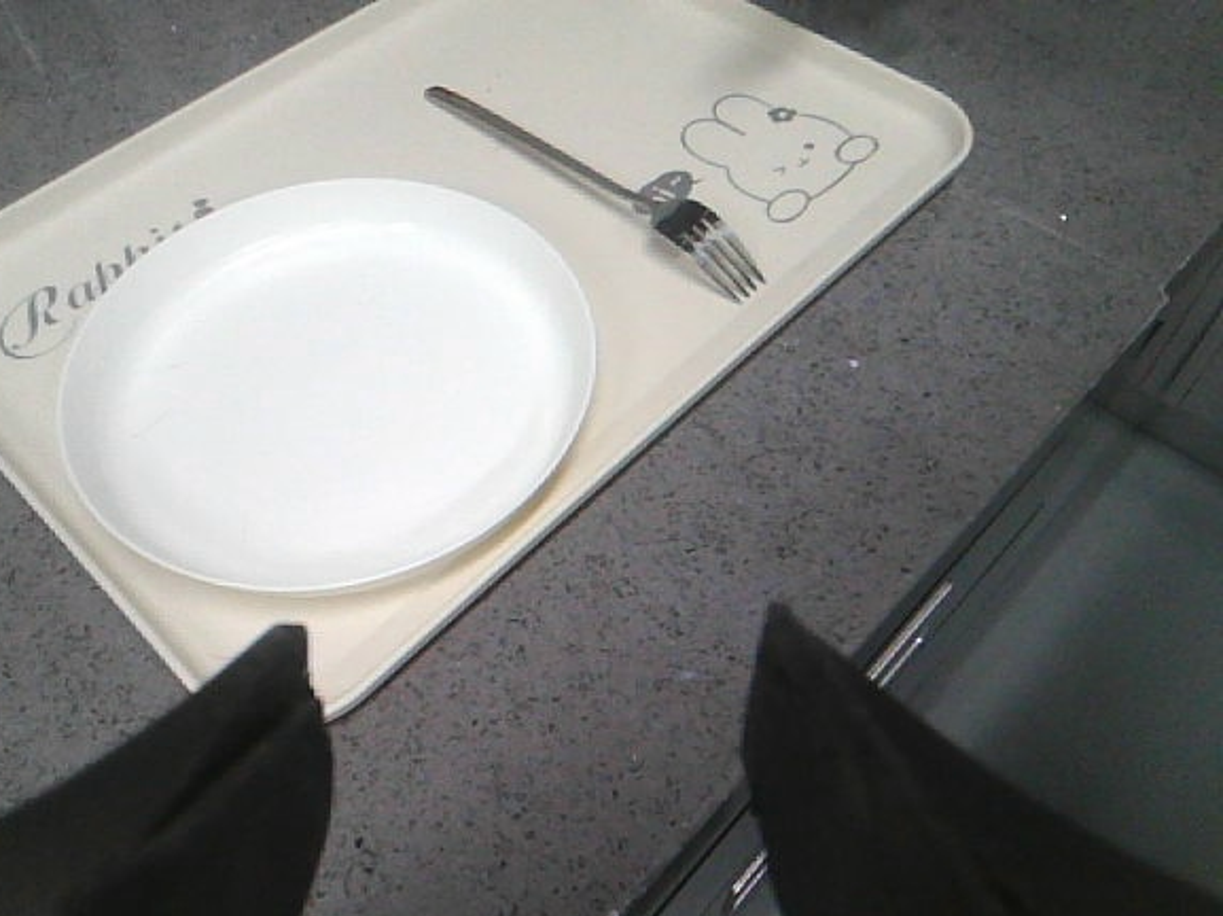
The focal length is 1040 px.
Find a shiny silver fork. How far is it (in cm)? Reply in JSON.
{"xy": [683, 221], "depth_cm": 39.6}
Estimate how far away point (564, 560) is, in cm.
33.4
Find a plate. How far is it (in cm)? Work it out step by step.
Position in the image: (335, 380)
Edge pixels: (62, 386), (592, 386)
Apparent span = 592 − 62 = 530 px
Physical span ≈ 18.2 cm
Depth = focal length × physical span / apparent span = 1040 × 18.2 / 530 = 35.7 cm
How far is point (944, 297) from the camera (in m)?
0.390
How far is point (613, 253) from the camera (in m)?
0.409
